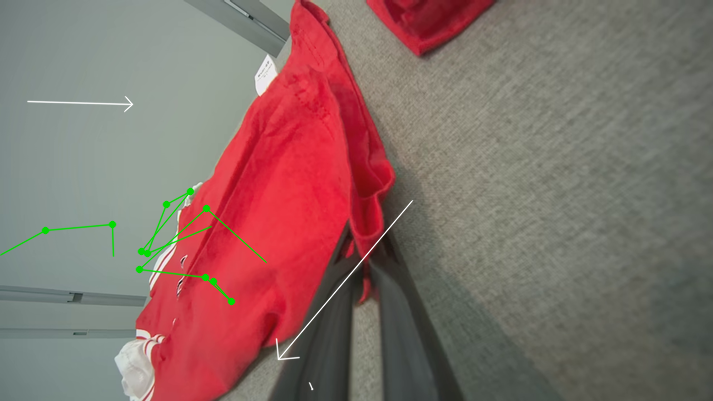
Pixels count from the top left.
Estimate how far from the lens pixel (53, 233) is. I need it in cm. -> Approx. 59.3 cm
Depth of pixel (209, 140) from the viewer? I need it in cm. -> Approx. 61.5 cm
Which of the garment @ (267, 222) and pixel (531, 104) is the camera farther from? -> The garment @ (267, 222)
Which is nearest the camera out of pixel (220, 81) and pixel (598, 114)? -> Pixel (598, 114)
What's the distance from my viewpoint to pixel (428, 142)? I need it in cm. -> Approx. 10.1 cm
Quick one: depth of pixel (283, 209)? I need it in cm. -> Approx. 14.7 cm
